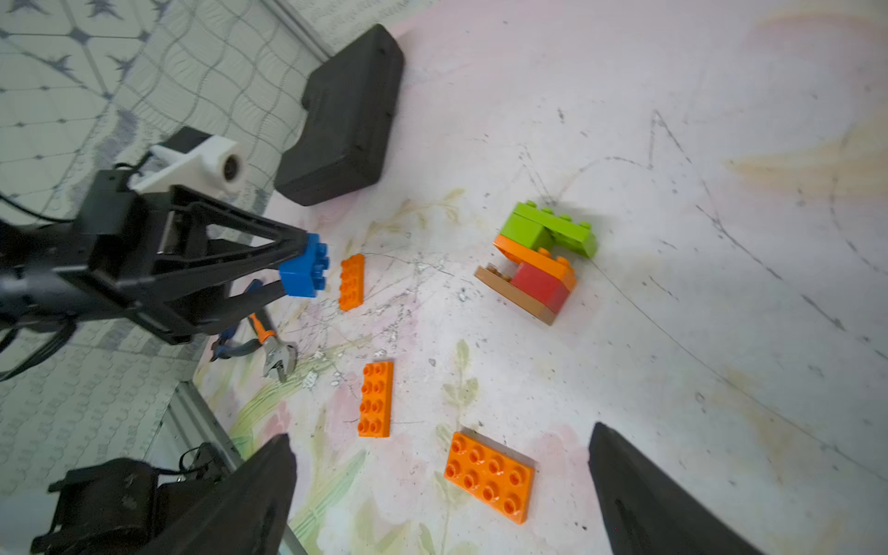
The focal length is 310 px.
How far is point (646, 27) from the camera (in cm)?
27.7
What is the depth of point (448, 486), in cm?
24.6
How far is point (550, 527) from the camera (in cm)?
20.0
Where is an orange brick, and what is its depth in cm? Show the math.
Location: (490, 476)
Opposite edges: (448, 458), (530, 497)
Span in pixels = sqrt((530 - 448)**2 + (497 - 458)**2) = 91 px
Real span ~ 6.4 cm
Depth = focal length * real span / span in pixels = 310 * 6.4 / 91 = 21.8 cm
